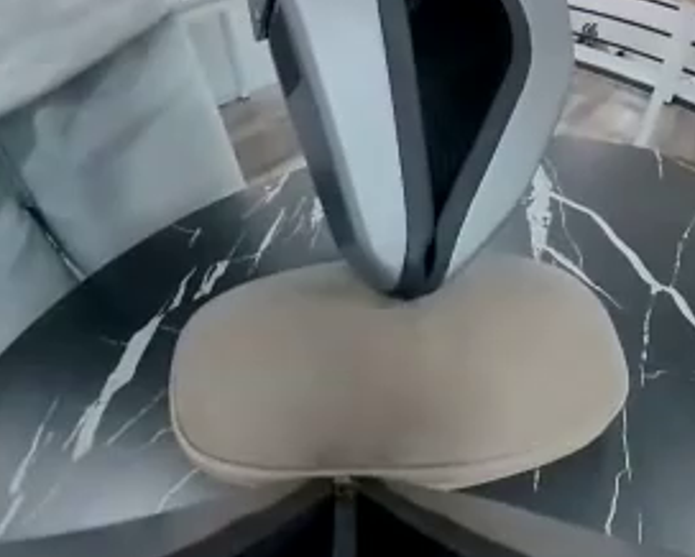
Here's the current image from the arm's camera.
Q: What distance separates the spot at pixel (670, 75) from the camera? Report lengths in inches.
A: That's 48.0 in.
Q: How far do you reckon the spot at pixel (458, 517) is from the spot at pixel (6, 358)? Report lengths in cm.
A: Straight line: 25.1 cm.
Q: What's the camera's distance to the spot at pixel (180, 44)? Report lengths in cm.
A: It's about 22.8 cm away.
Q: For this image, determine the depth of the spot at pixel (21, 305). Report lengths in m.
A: About 0.200 m.
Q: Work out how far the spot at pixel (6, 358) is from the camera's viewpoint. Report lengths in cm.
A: Maybe 18.2 cm.
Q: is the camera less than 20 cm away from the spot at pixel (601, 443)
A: yes
